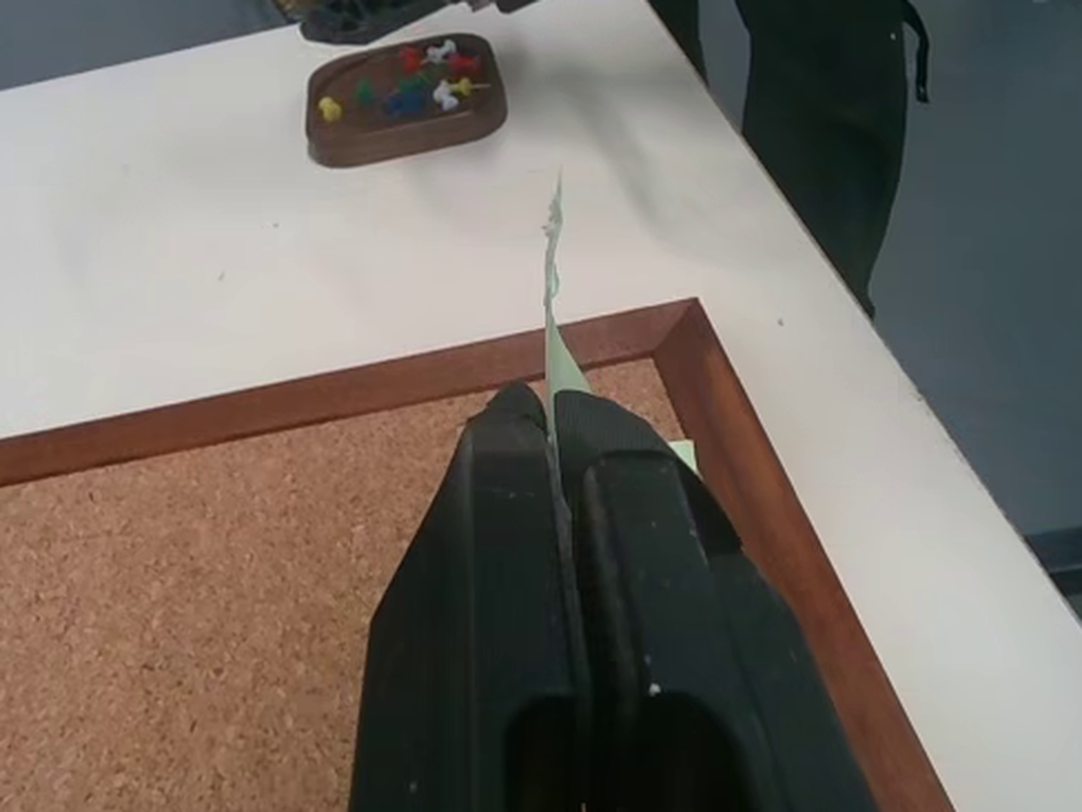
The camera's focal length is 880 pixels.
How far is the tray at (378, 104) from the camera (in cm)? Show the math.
True span ≈ 8.9 cm
Edge pixels: (303, 119), (501, 80)
Apparent span = √((501 − 303)² + (119 − 80)²) = 202 px
Depth = focal length × true span / apparent span = 880 × 8.9 / 202 = 38.8 cm
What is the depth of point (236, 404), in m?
0.248
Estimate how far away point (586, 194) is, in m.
0.324
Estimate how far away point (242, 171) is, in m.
0.388
